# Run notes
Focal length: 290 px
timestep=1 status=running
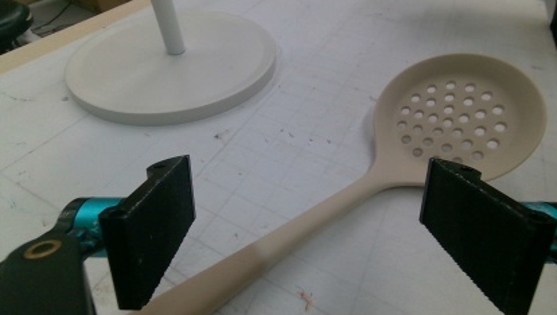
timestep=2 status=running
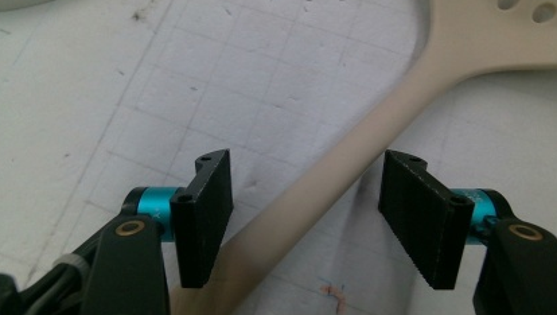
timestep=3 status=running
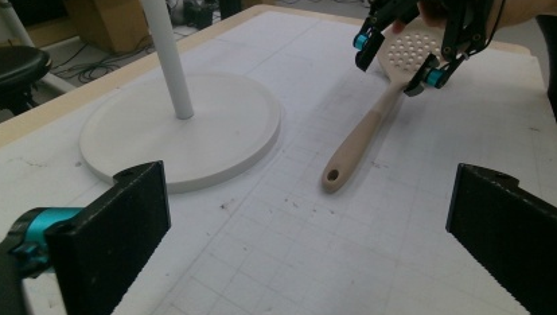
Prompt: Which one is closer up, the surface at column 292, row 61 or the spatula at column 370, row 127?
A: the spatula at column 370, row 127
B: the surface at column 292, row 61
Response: A: the spatula at column 370, row 127

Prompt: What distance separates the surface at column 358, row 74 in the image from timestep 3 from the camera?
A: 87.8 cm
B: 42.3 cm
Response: B: 42.3 cm

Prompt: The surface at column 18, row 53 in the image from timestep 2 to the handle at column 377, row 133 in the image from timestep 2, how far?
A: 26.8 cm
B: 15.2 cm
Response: B: 15.2 cm

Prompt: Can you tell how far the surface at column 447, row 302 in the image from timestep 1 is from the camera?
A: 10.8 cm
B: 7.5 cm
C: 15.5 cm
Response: C: 15.5 cm

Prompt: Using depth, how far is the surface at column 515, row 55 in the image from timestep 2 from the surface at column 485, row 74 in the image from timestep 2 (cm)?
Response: 1.9 cm.

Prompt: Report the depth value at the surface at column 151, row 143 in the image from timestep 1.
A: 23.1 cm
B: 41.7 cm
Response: A: 23.1 cm

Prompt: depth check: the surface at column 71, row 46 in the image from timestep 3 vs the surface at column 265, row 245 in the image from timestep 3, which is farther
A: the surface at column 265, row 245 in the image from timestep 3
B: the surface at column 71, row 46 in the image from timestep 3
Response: B: the surface at column 71, row 46 in the image from timestep 3

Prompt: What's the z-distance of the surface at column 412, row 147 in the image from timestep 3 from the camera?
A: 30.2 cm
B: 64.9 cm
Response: A: 30.2 cm

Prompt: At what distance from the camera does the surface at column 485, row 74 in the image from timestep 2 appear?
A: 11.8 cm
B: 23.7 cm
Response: A: 11.8 cm

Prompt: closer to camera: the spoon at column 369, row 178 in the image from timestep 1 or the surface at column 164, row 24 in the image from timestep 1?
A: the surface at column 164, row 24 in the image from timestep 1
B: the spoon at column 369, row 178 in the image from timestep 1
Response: B: the spoon at column 369, row 178 in the image from timestep 1

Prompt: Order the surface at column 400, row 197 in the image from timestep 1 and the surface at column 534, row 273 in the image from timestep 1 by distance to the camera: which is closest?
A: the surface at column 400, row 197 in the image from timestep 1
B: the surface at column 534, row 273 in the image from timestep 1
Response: B: the surface at column 534, row 273 in the image from timestep 1

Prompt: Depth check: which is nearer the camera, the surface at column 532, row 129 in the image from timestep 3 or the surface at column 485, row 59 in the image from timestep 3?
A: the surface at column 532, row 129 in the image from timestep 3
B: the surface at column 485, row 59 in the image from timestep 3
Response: A: the surface at column 532, row 129 in the image from timestep 3

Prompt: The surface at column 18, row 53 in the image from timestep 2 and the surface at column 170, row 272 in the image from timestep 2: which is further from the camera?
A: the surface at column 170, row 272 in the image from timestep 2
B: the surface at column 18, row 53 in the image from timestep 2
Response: B: the surface at column 18, row 53 in the image from timestep 2

